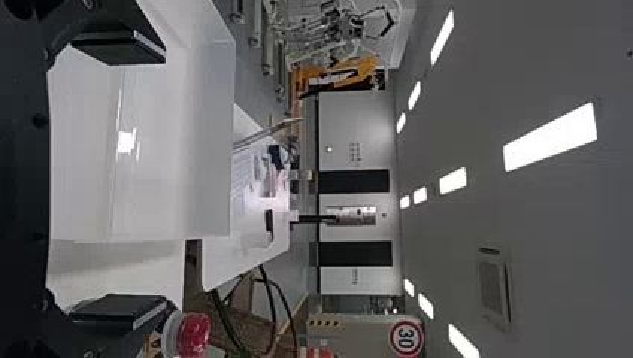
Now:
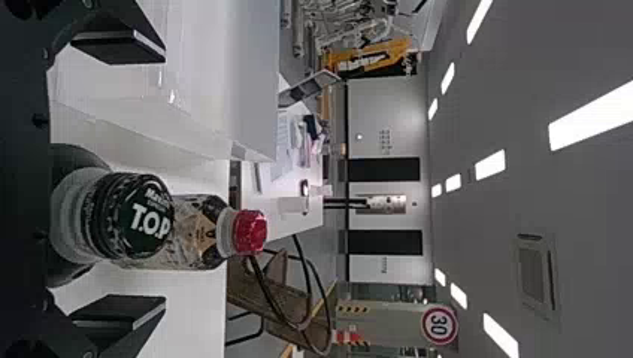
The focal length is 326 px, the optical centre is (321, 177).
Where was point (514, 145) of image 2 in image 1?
[473, 164]
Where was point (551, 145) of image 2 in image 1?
[505, 165]
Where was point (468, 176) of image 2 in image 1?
[433, 190]
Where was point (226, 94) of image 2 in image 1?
[182, 167]
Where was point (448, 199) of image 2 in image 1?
[416, 211]
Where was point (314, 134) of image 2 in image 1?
[279, 164]
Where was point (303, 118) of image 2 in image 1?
[268, 149]
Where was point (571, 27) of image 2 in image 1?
[519, 59]
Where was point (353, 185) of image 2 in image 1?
[323, 197]
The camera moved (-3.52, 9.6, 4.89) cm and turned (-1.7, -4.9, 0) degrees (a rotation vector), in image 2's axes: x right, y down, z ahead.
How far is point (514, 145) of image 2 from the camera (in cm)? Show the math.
In image 1: (473, 164)
Lens distortion: small
With the camera's turn undone = (473, 164) rotated by (1.7, 4.9, 0) degrees = (509, 153)
Shift in y = 153 - 145 = 8 px, too small to triangulate
Depth ~ 398.6 cm
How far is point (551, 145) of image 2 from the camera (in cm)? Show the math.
In image 1: (505, 165)
Lens distortion: small
With the camera's turn undone = (505, 165) rotated by (1.7, 4.9, 0) degrees = (544, 154)
Shift in y = 154 - 145 = 9 px, too small to triangulate
Depth ~ 306.3 cm
